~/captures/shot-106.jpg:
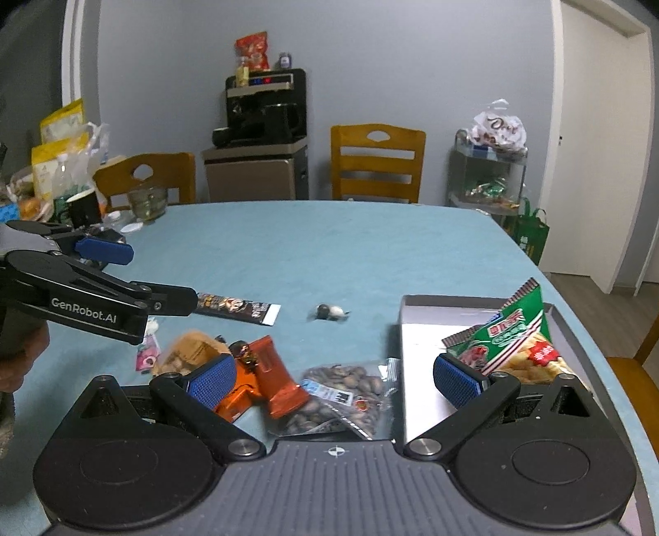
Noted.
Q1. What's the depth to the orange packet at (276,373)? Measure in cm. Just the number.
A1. 24.3

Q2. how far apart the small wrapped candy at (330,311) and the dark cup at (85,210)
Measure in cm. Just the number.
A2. 65.1

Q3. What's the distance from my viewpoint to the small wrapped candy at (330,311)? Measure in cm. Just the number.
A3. 34.1

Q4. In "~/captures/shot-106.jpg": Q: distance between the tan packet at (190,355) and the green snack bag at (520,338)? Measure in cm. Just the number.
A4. 26.9

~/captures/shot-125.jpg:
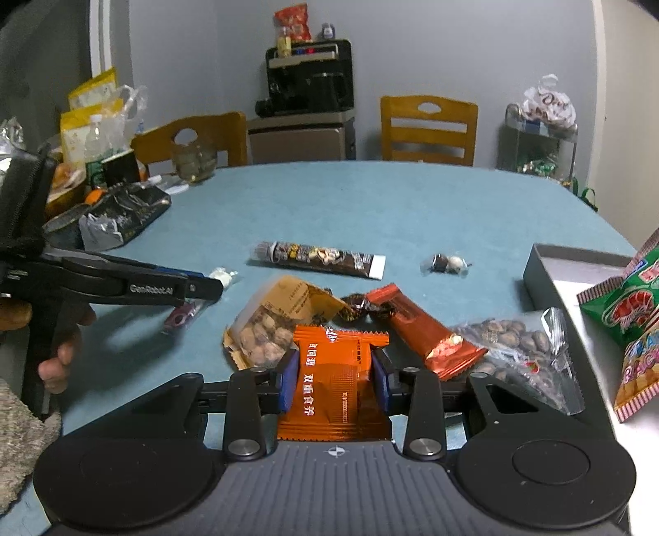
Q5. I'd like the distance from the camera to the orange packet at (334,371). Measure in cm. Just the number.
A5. 12.8

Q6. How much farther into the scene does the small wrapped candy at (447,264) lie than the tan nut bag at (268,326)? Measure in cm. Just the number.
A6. 7.8

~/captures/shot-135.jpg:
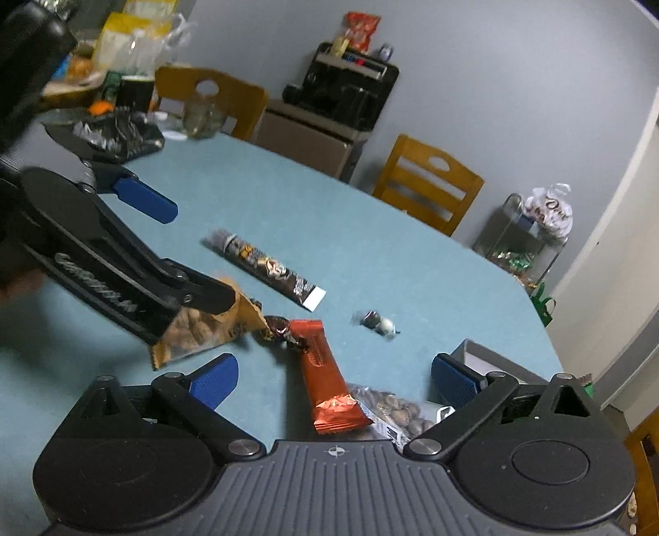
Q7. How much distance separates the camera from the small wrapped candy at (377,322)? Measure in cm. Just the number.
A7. 29.2

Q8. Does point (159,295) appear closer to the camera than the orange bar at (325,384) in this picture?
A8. Yes

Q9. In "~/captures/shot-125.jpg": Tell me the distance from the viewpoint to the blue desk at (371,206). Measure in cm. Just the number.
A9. 41.0

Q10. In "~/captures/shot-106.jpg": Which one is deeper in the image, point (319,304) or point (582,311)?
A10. point (582,311)

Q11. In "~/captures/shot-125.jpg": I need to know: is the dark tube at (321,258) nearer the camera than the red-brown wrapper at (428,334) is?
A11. No

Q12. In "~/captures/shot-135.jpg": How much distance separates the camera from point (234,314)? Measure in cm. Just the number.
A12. 19.9

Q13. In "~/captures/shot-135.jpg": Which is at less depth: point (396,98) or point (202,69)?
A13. point (202,69)

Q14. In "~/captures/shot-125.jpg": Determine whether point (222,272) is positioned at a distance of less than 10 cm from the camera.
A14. No

